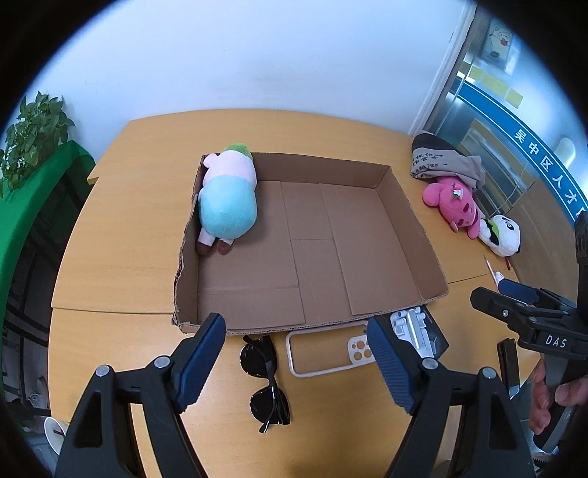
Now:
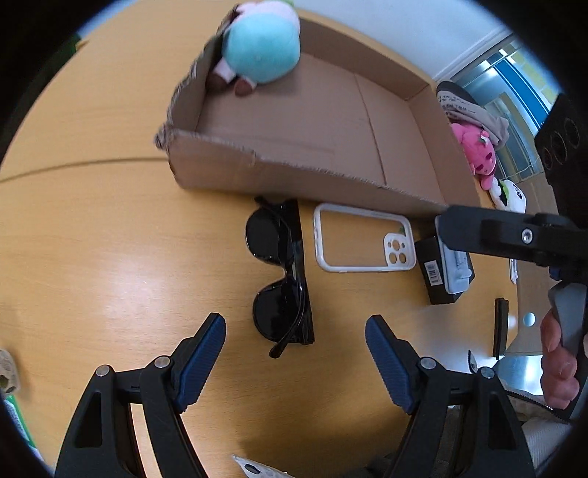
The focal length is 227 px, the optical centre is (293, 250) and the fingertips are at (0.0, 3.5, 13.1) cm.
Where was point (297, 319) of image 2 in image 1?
[274, 405]
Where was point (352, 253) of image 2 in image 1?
[319, 361]
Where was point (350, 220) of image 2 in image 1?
[317, 336]
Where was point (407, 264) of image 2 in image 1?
[372, 357]
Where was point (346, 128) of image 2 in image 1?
[309, 256]
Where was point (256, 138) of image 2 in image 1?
[239, 292]
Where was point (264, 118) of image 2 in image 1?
[243, 270]
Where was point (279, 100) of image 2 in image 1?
[253, 248]
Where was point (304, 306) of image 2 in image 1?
[279, 398]
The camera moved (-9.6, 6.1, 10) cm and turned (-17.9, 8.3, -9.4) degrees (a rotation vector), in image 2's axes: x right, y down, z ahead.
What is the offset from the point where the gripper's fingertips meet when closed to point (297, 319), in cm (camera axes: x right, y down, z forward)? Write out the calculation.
Match in image 1: (274, 405)
Lens distortion: too large to triangulate
Depth by eye ≈ 20.5 cm
Right of the camera ≈ 0.3 cm
Down from the camera ≈ 6.4 cm
From the fingertips = (right, down, depth) − fingertips = (0.3, 6.4, 20.5) − (0.0, 3.5, 13.1) = (0.3, 2.9, 7.4) cm
Between the fingers? no
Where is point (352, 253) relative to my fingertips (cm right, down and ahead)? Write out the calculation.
Match in image 1: (319, 361)
Lens distortion: small
With the camera's turn undone = (319, 361) rotated by (17.9, -8.3, 9.4) degrees = (274, 283)
Disparity in x = 274 − 352 = -78 px
Pixels from centre = 274 − 293 = -19 px
Depth = (focal length × move right − pixels from centre × move ahead) / disparity = (227 × (-9.6) − (-19) × 10) / (-78) = (-2179.2 − (-190)) / (-78) = -1989.2 / (-78) = 25.5 cm
Right of the camera ≈ 6.8 cm
Down from the camera ≈ 0.3 cm
From the fingertips = (right, down, depth) − fingertips = (6.8, 0.3, 25.5) − (0.0, 3.5, 13.1) = (6.8, -3.2, 12.4) cm
Between the fingers? no
